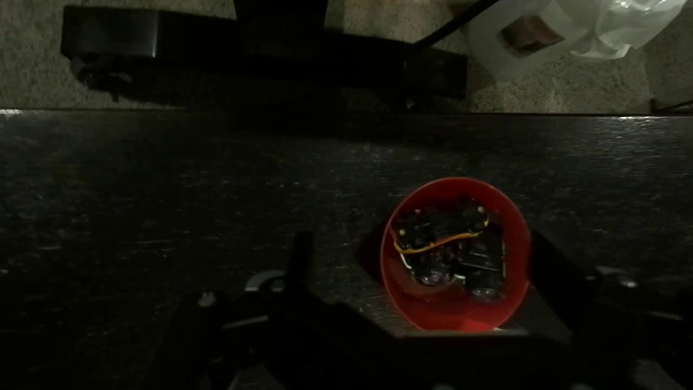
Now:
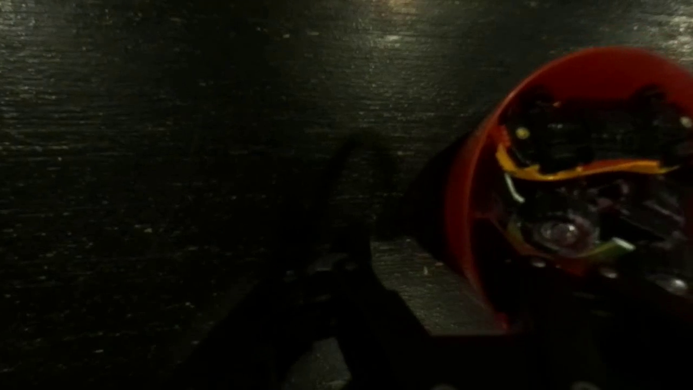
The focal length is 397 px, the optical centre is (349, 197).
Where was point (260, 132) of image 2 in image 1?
[267, 237]
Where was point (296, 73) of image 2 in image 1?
[287, 204]
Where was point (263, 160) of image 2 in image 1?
[270, 251]
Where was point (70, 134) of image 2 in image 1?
[169, 243]
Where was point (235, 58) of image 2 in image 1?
[254, 198]
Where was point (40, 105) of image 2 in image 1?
[155, 229]
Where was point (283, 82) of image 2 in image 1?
[280, 209]
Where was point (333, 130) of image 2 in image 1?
[307, 234]
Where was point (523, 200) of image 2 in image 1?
[411, 269]
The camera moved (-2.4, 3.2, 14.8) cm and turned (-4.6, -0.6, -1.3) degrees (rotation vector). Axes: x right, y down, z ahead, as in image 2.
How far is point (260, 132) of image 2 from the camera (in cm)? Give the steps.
Same point in image 1: (267, 237)
Lens distortion: small
Corrected for the turn = (267, 237) rotated by (4.6, 0.6, 1.3) degrees = (271, 203)
Parallax in y = 203 − 132 = 71 px
Pixels from centre = 203 − 197 = 6 px
Depth = (focal length × move down − pixels from centre × move ahead) ÷ parallax = (397 × 3.2 − 6 × 14.8) ÷ 71 = (1270.4 − 88.8) ÷ 71 = 1181.6 ÷ 71 = 16.6 cm
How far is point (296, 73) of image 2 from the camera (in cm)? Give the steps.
Same point in image 1: (287, 204)
Lens distortion: small
Corrected for the turn = (287, 204) rotated by (4.6, 0.6, 1.3) degrees = (291, 171)
Parallax in y = 171 − 73 = 98 px
Pixels from centre = 171 − 197 = -26 px
Depth = (focal length × move down − pixels from centre × move ahead) ÷ parallax = (397 × 3.2 − (-26) × 14.8) ÷ 98 = (1270.4 − (-384.8)) ÷ 98 = 1655.2 ÷ 98 = 16.9 cm
